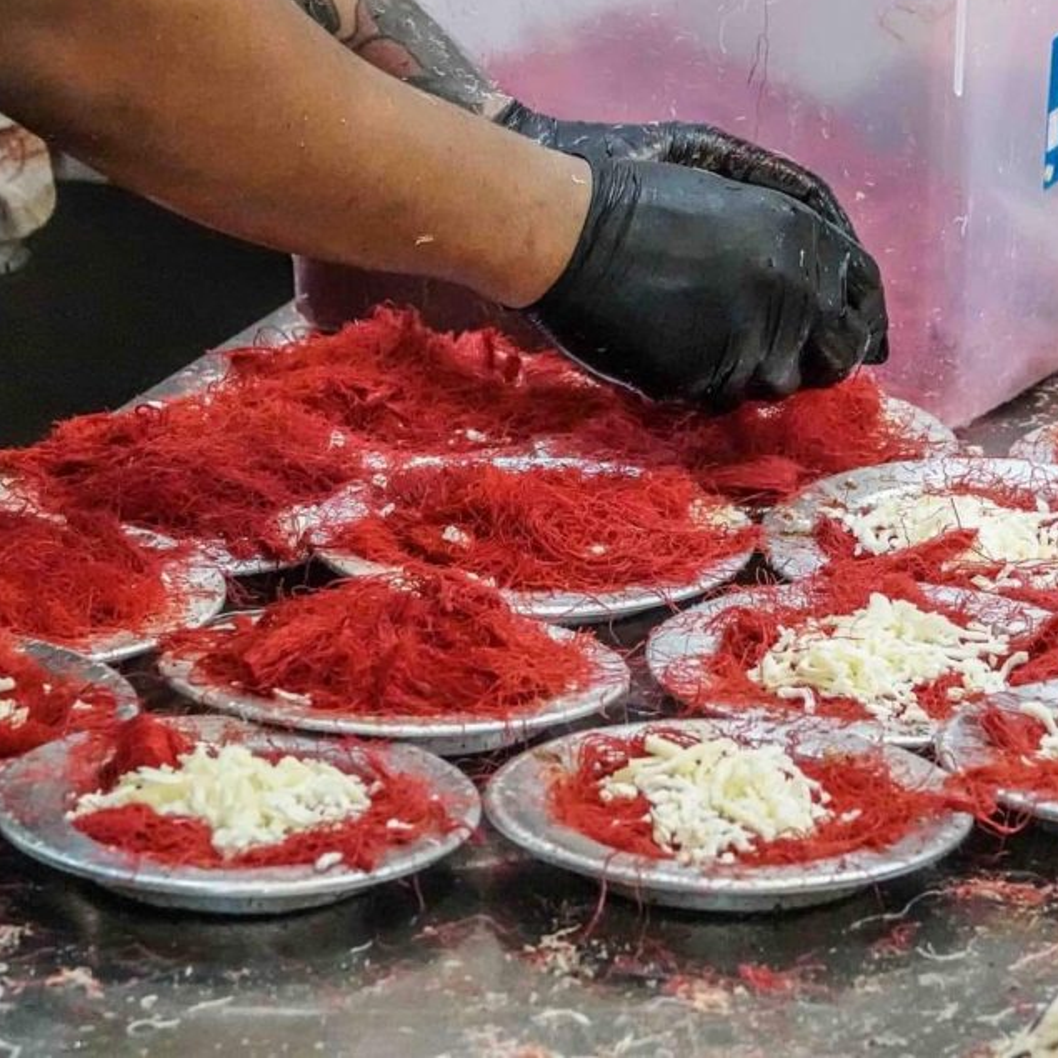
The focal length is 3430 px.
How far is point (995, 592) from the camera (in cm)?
149.9
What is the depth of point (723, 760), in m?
1.317
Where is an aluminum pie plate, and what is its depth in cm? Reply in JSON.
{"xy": [219, 890], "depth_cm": 126.7}
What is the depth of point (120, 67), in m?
1.449
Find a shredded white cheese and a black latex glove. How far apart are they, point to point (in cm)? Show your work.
Shredded white cheese: pixel (239, 793), depth ≈ 130.8 cm
Black latex glove: pixel (678, 152), depth ≈ 170.6 cm
Difference in the image plane ≈ 33.9 cm
Depth difference = 170.6 - 130.8 = 39.8 cm
Distance = √(difference in the image plane² + depth difference²) = √(33.9² + 39.8²) = 52.3 cm
